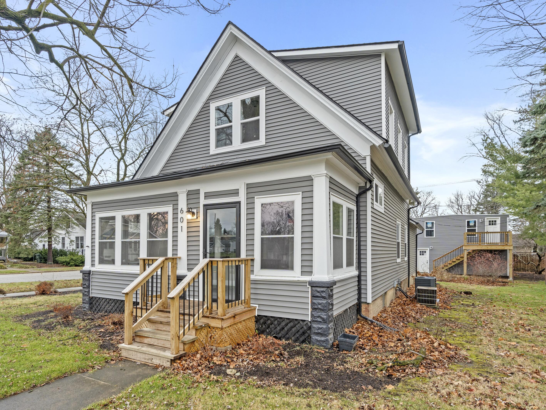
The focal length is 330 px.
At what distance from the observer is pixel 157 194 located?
789 cm

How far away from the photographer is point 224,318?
5.33 m

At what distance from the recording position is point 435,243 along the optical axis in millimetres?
26844

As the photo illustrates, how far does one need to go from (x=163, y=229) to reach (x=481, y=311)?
30.9 ft

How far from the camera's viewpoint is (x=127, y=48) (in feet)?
13.3

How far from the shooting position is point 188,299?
5179 mm

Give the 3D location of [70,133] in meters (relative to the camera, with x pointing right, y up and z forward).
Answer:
(-9.02, 3.18, 14.35)

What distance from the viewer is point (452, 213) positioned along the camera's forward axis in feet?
139

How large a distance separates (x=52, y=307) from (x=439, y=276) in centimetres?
1988

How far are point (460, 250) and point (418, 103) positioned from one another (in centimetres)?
1123

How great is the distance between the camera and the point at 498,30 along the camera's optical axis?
4459mm

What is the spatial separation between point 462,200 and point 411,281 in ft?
94.9

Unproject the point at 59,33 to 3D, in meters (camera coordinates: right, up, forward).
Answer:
(-2.55, 2.05, 3.85)

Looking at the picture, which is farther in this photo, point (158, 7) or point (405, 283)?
point (405, 283)

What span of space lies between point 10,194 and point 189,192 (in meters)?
21.0

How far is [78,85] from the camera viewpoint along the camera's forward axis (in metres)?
4.77

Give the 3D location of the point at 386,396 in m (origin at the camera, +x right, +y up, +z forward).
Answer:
(1.36, -2.29, 3.92)

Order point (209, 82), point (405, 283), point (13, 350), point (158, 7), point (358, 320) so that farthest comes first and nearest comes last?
point (405, 283) → point (209, 82) → point (358, 320) → point (13, 350) → point (158, 7)

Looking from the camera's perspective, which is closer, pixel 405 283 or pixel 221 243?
pixel 221 243

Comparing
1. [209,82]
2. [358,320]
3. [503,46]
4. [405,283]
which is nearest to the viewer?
[503,46]

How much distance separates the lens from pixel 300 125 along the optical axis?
7833 mm

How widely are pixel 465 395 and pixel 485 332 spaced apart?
4.08 m

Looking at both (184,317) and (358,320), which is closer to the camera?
(184,317)
